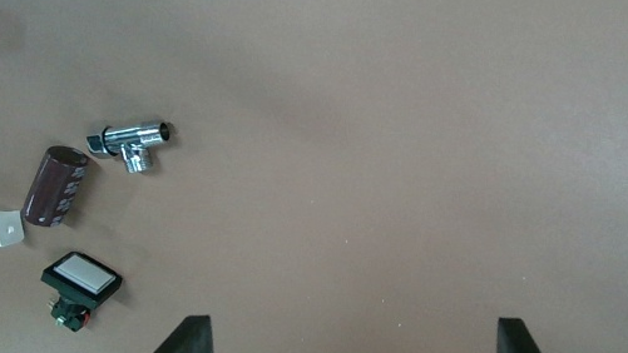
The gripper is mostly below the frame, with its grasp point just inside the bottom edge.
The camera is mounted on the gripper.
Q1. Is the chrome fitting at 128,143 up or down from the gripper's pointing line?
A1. Up

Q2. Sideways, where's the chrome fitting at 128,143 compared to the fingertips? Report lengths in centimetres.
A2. Left by 18.7 cm

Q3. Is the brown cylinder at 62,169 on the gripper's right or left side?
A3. Left

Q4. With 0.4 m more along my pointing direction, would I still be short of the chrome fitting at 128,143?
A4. No

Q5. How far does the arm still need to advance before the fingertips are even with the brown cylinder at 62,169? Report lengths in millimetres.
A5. About 213 mm

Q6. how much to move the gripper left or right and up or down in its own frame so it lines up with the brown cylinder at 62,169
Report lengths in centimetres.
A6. Left by 24.1 cm / up by 3.8 cm

